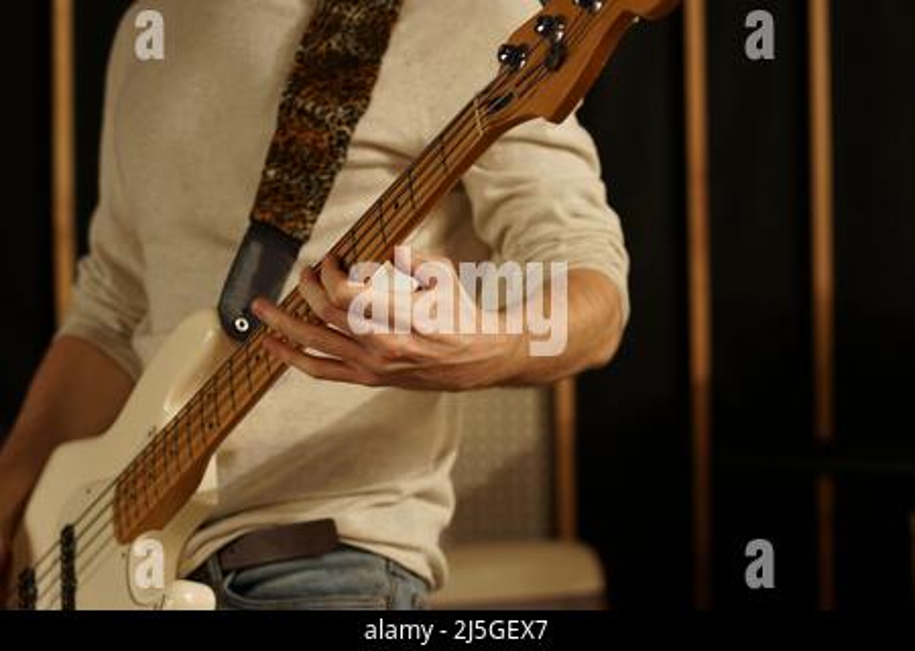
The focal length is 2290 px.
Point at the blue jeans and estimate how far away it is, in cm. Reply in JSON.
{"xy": [318, 584], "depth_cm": 245.7}
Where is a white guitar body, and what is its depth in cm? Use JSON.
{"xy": [100, 468], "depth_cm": 257.4}
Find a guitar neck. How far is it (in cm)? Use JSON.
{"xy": [257, 367], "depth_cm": 233.3}
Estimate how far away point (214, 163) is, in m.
2.53
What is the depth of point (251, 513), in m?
2.50
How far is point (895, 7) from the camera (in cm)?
313.9
